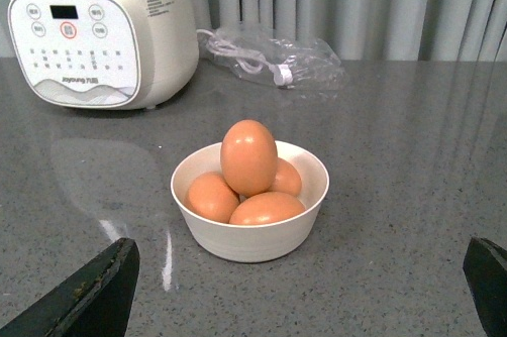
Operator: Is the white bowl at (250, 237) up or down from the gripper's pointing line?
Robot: Down
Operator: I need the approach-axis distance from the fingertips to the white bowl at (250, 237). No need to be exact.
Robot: 5 in
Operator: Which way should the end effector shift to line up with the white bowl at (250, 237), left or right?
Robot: Left
